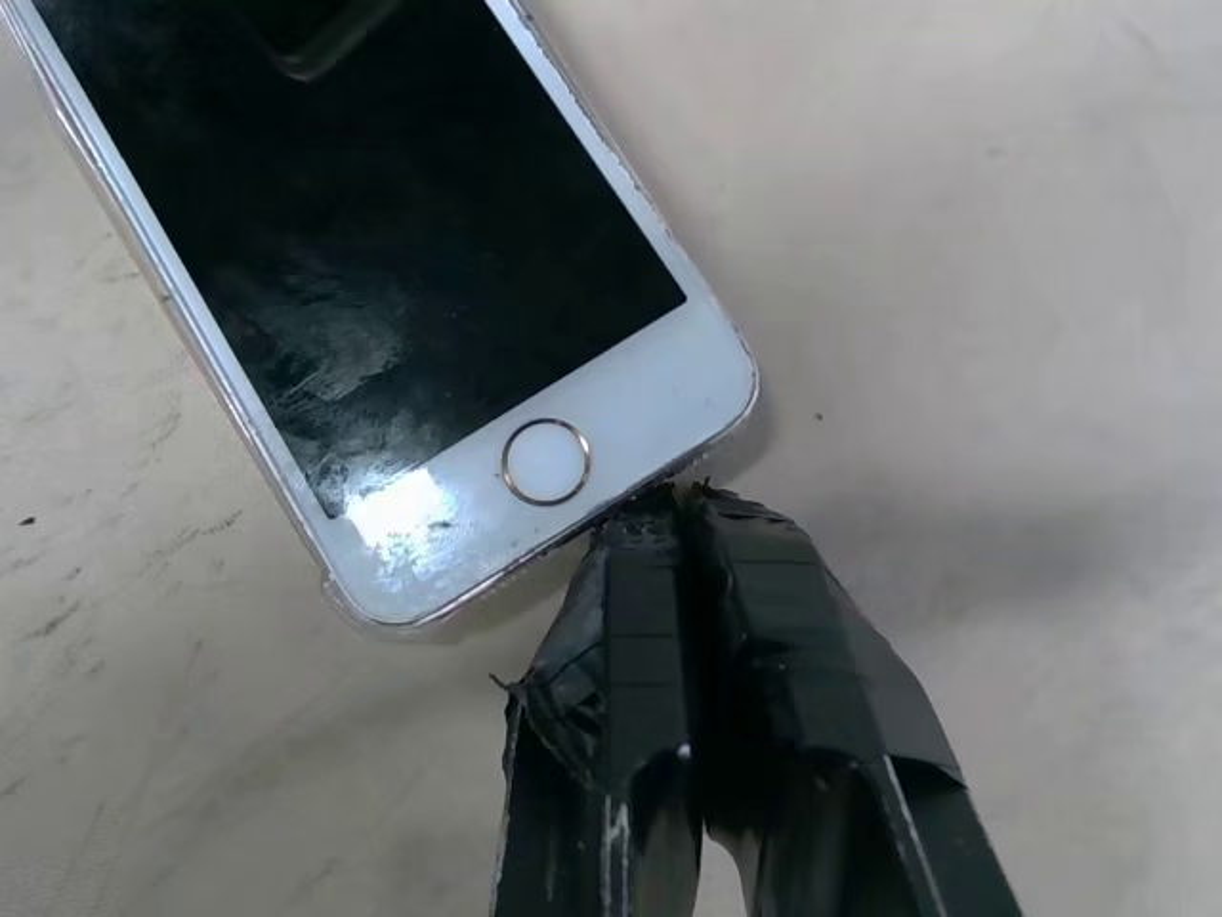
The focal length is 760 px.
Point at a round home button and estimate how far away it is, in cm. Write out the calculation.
Position in the image: (547, 463)
Edges: (503, 462), (589, 462)
Size in the image = 589 - 503 = 86 px
True size: about 1.0 cm
Depth = focal length * true size / size in the image = 760 * 1.0 / 86 = 8.8 cm
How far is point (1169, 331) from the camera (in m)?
0.11
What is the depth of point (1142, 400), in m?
0.10
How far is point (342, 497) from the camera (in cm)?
9.1
